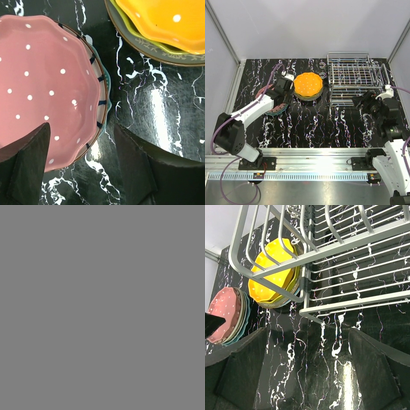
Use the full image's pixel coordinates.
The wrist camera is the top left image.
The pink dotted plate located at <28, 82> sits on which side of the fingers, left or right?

Left

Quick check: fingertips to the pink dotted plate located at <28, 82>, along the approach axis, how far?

Approx. 8.2 centimeters

